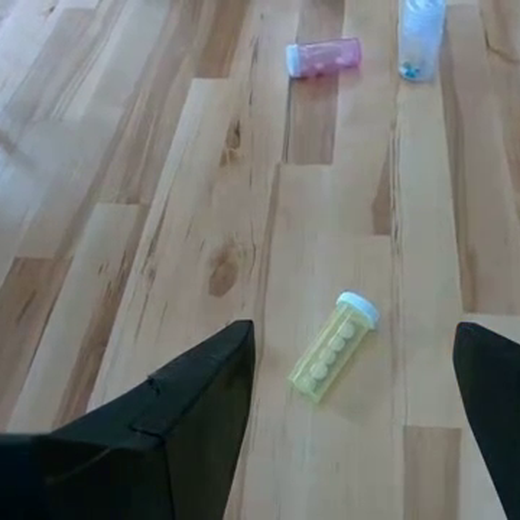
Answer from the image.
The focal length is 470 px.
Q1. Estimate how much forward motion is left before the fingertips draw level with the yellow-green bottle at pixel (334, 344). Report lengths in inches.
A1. roughly 6.0 inches

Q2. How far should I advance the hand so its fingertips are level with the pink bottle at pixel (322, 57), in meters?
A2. roughly 0.342 meters

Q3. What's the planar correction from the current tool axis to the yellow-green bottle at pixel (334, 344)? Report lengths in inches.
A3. left 0.1 inches and down 3.4 inches

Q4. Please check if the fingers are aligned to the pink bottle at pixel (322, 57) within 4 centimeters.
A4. nope

